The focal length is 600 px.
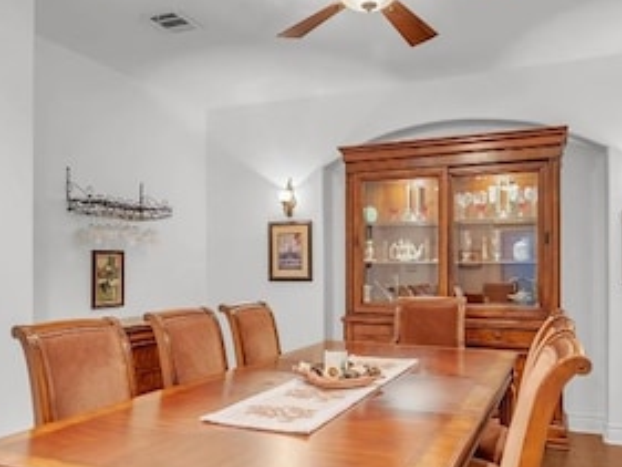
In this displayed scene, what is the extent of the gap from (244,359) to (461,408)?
1.33m

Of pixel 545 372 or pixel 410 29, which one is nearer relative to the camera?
pixel 545 372

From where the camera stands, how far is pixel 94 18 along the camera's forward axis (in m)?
3.67

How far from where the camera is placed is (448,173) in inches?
174

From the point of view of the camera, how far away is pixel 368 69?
14.8 ft

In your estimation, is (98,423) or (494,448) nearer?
(98,423)

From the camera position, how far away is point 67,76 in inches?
163

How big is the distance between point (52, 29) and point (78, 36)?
16cm

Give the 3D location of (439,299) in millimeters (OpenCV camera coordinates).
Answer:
(788, 417, 3667)

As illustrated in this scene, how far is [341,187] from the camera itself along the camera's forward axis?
5.33 meters

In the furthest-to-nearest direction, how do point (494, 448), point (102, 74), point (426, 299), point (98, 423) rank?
point (102, 74)
point (426, 299)
point (494, 448)
point (98, 423)

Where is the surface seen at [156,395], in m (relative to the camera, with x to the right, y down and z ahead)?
(-0.55, 0.58, 2.09)

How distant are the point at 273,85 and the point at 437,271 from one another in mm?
1982

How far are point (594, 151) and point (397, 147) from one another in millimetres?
1459

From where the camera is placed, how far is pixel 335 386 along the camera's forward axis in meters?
2.10

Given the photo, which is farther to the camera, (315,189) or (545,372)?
(315,189)

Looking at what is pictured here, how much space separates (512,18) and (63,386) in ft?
10.3

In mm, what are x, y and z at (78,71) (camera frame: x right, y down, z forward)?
(-1595, -1095, 4220)

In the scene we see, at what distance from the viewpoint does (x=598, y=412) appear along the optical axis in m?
4.39

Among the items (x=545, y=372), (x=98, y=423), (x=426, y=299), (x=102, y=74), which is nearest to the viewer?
(x=545, y=372)

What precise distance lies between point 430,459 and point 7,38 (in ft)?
9.30

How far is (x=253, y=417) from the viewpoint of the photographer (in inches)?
69.2

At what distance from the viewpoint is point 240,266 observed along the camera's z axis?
5.38m
